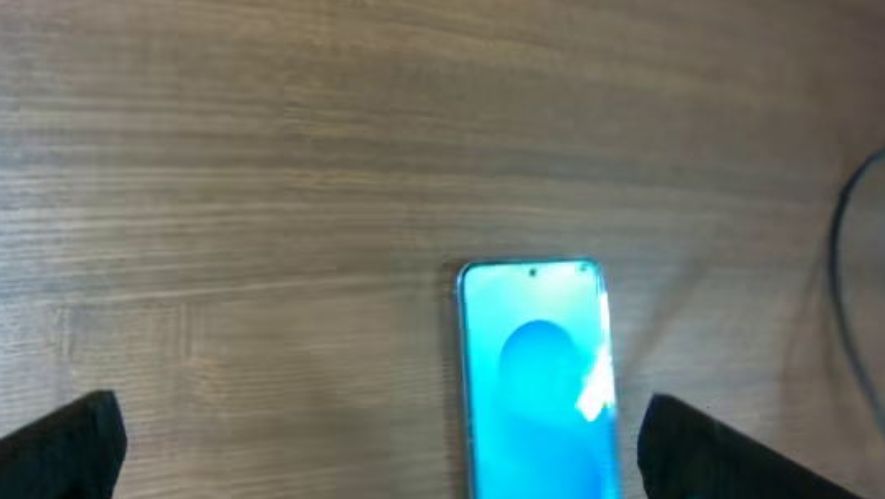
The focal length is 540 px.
1. What advance is still needed to bring the fingertips level with the phone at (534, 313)? Roughly is fine. Spell it out.
twelve centimetres
2. left or right for the phone
right
